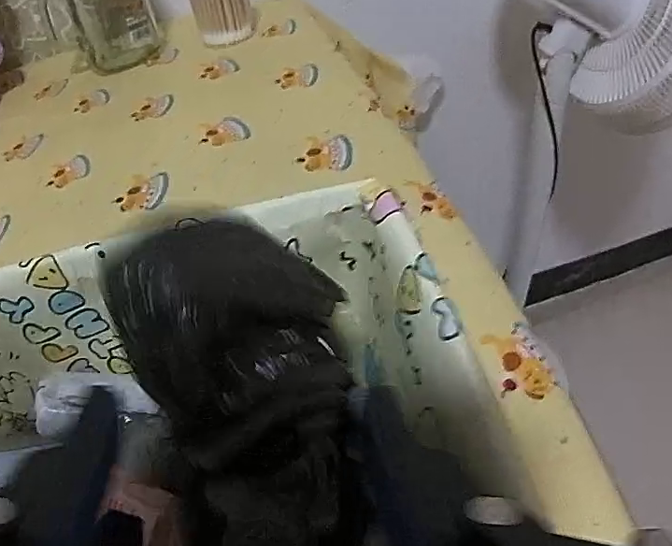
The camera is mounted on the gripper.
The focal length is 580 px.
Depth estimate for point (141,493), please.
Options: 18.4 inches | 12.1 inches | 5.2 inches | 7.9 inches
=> 5.2 inches
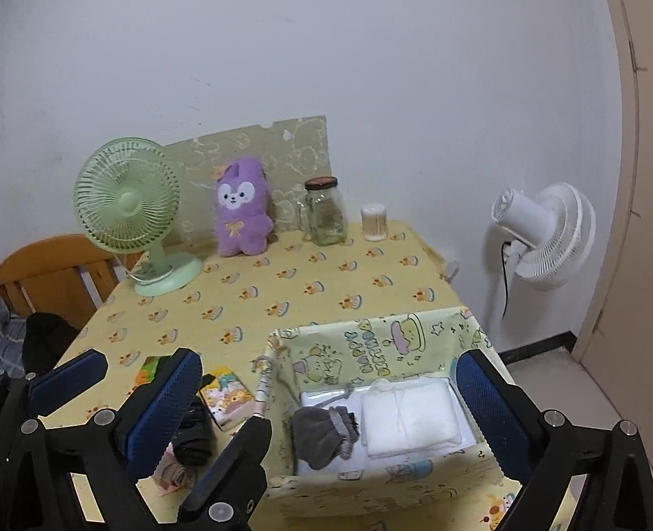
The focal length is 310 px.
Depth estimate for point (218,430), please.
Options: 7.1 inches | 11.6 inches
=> 11.6 inches
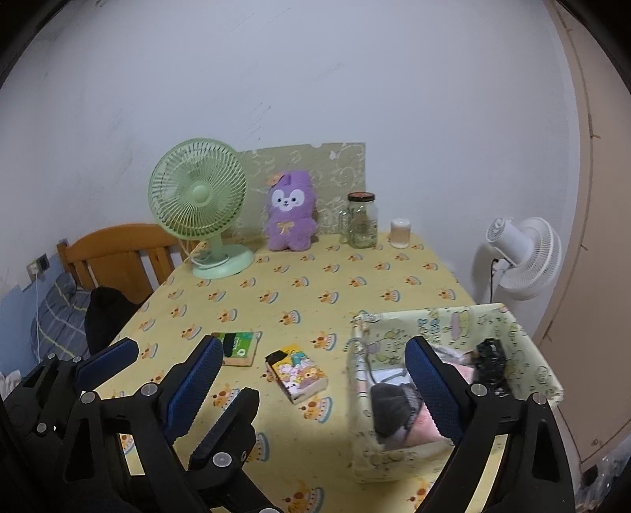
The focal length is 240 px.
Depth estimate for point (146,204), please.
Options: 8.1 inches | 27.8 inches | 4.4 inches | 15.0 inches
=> 27.8 inches
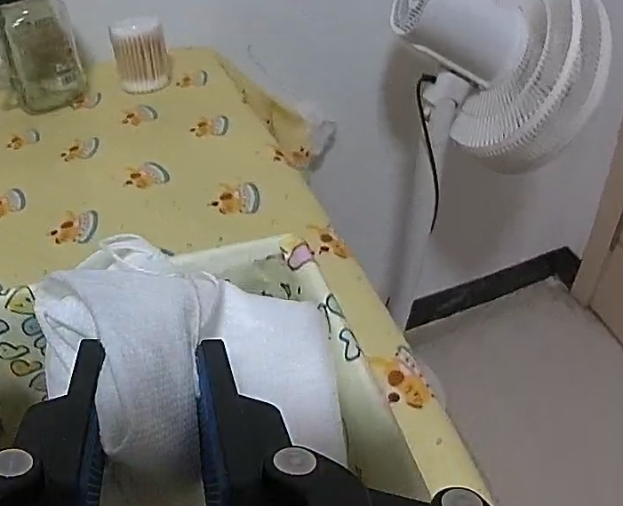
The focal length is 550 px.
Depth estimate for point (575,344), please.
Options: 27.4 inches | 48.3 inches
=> 48.3 inches
